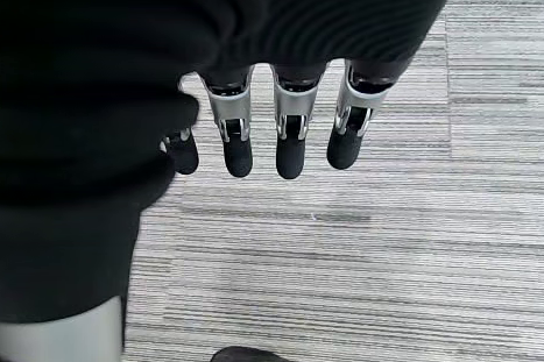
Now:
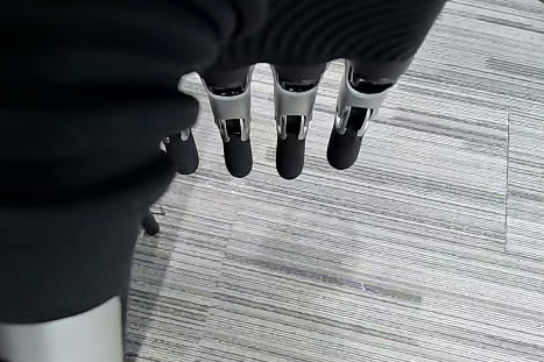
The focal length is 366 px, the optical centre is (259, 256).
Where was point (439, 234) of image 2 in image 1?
[383, 154]
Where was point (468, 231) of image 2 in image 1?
[412, 145]
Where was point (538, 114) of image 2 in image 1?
[477, 16]
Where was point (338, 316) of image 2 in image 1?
[292, 247]
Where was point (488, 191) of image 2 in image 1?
[430, 103]
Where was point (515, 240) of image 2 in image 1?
[460, 146]
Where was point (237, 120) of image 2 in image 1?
on the gripper
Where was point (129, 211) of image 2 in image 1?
on the gripper
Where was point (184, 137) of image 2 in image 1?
on the gripper
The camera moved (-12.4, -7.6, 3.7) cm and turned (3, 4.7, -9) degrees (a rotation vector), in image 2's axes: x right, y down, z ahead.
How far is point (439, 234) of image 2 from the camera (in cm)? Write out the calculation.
In image 1: (383, 154)
Lens distortion: small
Corrected for the turn = (383, 154) rotated by (-3, -4.7, 9) degrees = (362, 194)
Parallax in x = 362 − 439 = -77 px
Pixels from centre = 362 − 259 = 103 px
Depth = (focal length × move right − pixels from centre × move ahead) ÷ parallax = (366 × (-12.4) − 103 × 3.7) ÷ (-77) = (-4538.4 − 381.1) ÷ (-77) = -4919.5 ÷ (-77) = 63.9 cm
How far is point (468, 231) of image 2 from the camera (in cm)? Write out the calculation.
In image 1: (412, 145)
Lens distortion: small
Corrected for the turn = (412, 145) rotated by (-3, -4.7, 9) degrees = (389, 190)
Parallax in x = 389 − 468 = -79 px
Pixels from centre = 389 − 259 = 130 px
Depth = (focal length × move right − pixels from centre × move ahead) ÷ parallax = (366 × (-12.4) − 130 × 3.7) ÷ (-79) = (-4538.4 − 481) ÷ (-79) = -5019.4 ÷ (-79) = 63.5 cm
